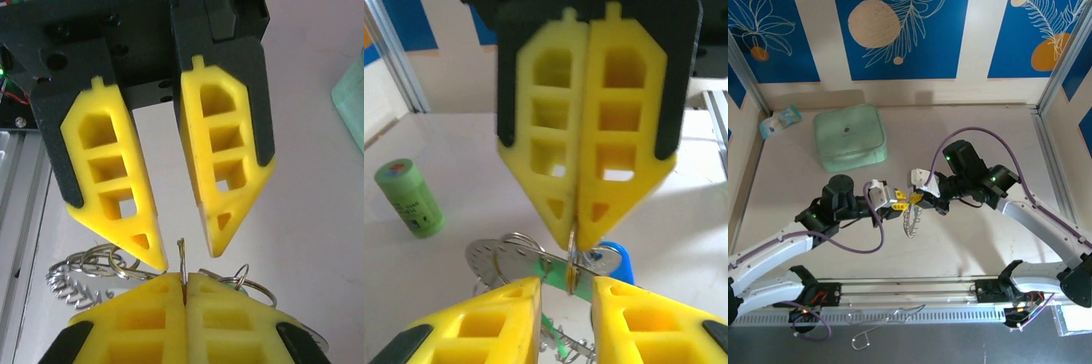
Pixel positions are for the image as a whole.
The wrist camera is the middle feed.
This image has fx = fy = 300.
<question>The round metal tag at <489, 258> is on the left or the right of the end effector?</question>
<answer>Left</answer>
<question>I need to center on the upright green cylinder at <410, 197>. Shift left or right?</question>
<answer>Left</answer>
